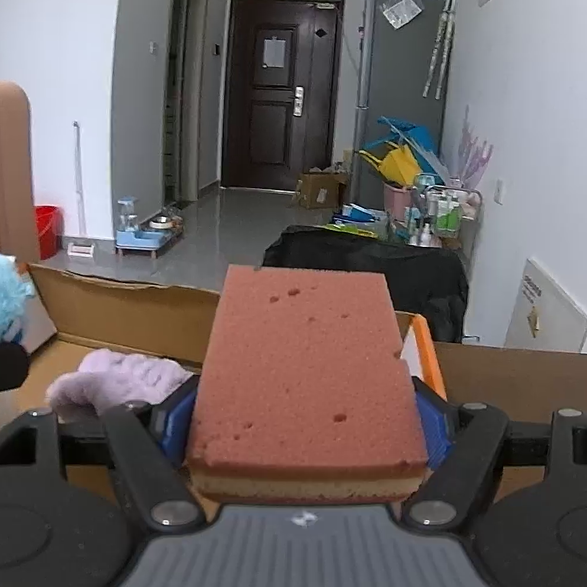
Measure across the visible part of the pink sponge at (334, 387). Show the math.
Actual span ≈ 6.3 cm
Endpoints: (200, 381), (413, 392)
Apparent span = √((413 - 200)² + (392 - 381)²) = 213 px
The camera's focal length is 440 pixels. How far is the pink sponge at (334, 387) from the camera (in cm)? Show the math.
Distance = focal length · actual span / apparent span = 440 · 6.3 / 213 = 13.0 cm
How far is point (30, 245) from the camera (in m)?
0.390
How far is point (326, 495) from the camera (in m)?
0.106
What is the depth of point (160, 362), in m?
0.250
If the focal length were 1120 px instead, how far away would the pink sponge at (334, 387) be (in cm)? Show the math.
Distance = focal length · actual span / apparent span = 1120 · 6.3 / 213 = 33.1 cm
